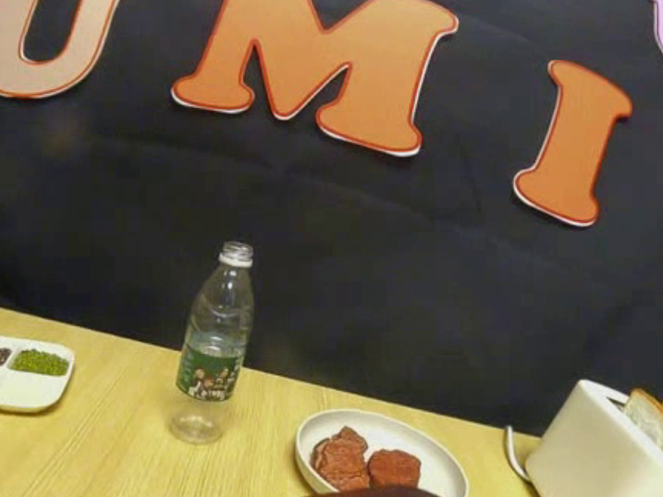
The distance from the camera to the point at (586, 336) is 776 mm.
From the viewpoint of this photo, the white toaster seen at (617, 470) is 413 mm away.
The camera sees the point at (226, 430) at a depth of 504 mm.
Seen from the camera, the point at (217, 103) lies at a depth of 700 mm.
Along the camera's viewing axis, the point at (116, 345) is 660 mm out.
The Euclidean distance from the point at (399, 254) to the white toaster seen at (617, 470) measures 458 mm.
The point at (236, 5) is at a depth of 666 mm.
